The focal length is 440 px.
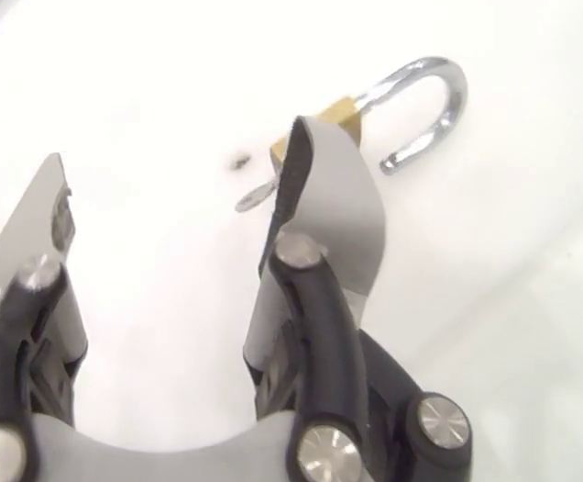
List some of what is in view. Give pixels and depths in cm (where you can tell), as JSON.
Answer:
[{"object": "brass padlock", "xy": [343, 113]}, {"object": "key", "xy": [257, 192], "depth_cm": 20.0}]

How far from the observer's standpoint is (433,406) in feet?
0.28

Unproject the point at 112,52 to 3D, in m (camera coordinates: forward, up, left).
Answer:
(0.271, 0.128, 0.119)

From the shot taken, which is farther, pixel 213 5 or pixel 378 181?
pixel 213 5

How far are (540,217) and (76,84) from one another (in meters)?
0.27

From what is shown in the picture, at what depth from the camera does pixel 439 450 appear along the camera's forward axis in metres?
0.08

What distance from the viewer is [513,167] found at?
0.569ft

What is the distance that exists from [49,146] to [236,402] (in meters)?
0.20

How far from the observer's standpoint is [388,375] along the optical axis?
89 millimetres

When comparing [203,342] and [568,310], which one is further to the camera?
[203,342]

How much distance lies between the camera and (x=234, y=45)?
235 mm

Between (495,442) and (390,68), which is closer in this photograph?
(495,442)

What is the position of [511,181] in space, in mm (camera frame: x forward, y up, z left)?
(172, 22, -76)

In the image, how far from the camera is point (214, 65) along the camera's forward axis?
0.23m

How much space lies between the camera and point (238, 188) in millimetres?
207

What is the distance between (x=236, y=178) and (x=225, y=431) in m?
0.10

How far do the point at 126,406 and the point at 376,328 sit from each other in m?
0.11

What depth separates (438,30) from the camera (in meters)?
0.20
